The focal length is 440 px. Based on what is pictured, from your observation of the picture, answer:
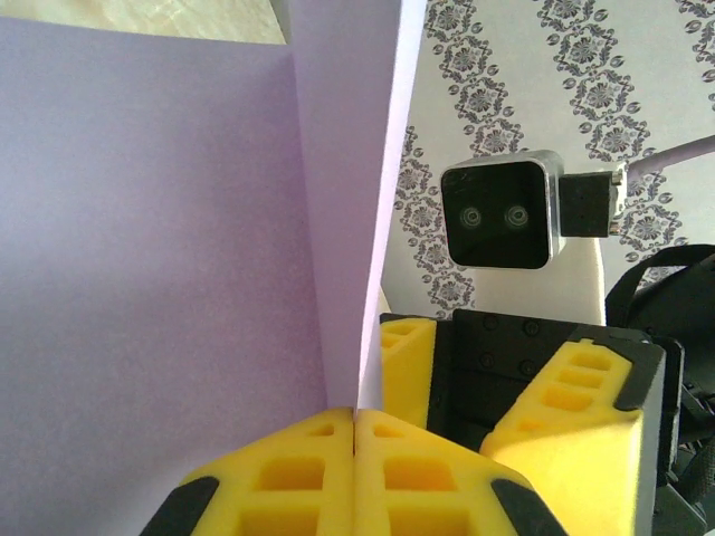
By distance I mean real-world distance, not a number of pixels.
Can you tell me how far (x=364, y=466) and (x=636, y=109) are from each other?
62.7 cm

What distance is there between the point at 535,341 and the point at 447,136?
0.513 metres

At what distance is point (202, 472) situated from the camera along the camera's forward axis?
0.216ft

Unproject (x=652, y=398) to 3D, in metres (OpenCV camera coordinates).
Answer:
(0.076, 0.032, 0.109)

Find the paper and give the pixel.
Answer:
(169, 279)

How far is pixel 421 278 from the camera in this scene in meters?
0.670

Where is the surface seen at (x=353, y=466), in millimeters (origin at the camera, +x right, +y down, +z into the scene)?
(1, 30, 67)

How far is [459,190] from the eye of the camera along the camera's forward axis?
0.570 ft

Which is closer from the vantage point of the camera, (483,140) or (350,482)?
(350,482)

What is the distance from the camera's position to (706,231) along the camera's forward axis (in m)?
0.522

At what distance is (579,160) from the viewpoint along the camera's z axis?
1.850 feet

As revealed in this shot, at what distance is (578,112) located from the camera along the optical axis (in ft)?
1.830

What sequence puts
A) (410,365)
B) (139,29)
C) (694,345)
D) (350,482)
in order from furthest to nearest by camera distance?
(139,29) > (694,345) > (410,365) > (350,482)

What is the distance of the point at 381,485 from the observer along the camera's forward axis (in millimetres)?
63

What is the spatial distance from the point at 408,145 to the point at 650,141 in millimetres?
305

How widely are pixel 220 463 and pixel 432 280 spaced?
61.4 cm

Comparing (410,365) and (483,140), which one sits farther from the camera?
(483,140)

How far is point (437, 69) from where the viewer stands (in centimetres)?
61.1
